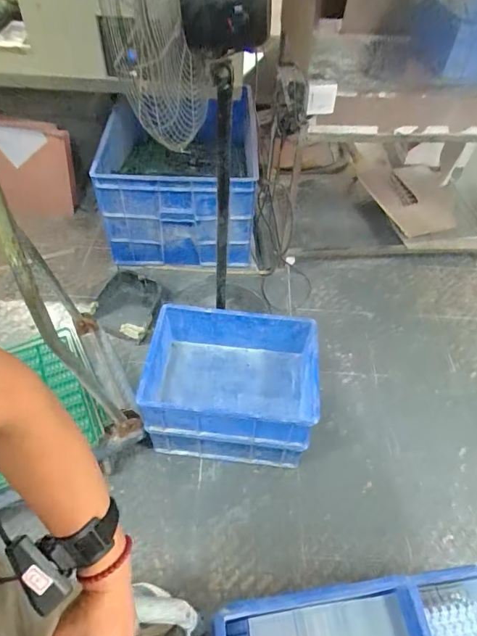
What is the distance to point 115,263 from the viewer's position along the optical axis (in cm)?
189.3

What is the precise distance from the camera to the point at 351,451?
1.385 metres

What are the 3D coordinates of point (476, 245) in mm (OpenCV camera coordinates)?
(1174, -358, 2063)

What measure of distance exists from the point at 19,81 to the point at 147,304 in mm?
978

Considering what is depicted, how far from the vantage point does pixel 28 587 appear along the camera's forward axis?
0.377 meters

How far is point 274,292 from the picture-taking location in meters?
1.841

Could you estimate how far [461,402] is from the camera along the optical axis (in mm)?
1526

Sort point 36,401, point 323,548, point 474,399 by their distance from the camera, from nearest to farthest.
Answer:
point 36,401
point 323,548
point 474,399

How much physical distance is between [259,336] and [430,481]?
710 millimetres

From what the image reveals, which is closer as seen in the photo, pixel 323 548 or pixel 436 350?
pixel 323 548

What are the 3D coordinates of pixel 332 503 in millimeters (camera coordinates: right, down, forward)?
(285, 563, 1270)

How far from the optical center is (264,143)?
1.989 m

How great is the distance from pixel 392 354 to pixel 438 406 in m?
0.254

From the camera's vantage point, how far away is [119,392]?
1294mm

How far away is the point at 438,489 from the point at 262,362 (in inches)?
26.67

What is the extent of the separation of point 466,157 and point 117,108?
1835 millimetres

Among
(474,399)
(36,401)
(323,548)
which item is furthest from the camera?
(474,399)

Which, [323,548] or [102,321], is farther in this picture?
[102,321]

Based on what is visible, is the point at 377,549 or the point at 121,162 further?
the point at 121,162

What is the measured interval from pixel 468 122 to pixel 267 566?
156.2 cm

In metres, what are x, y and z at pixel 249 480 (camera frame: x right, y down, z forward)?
(0.035, 0.510, 1.316)

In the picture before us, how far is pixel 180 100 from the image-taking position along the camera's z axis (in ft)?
3.308

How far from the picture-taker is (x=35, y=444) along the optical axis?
1.174 ft
